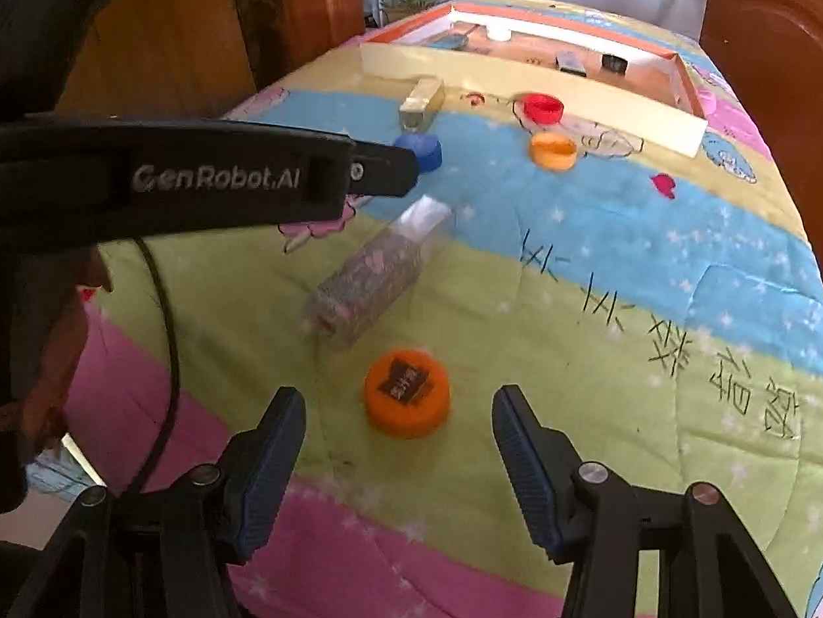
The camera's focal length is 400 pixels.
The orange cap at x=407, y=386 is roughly 2.9 cm across.
